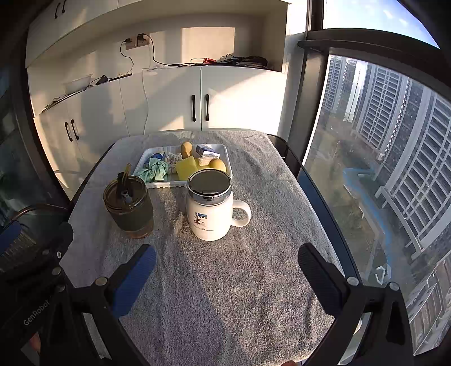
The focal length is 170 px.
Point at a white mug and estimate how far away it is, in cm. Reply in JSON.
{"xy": [210, 203], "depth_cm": 27.5}
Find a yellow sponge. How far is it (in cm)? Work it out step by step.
Pixel: (185, 167)
Edge pixels: (177, 172), (196, 164)
Apparent span = √((196 - 177)² + (172 - 164)²) = 21 px
True span ≈ 5.5 cm
Distance from the camera = focal length × true span / apparent span = 170 × 5.5 / 21 = 44.5 cm
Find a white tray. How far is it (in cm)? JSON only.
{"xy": [171, 181], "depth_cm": 45.6}
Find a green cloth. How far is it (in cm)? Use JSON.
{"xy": [155, 169], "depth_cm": 42.7}
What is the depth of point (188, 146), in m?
0.52
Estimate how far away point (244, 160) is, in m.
0.55
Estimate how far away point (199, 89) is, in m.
0.66
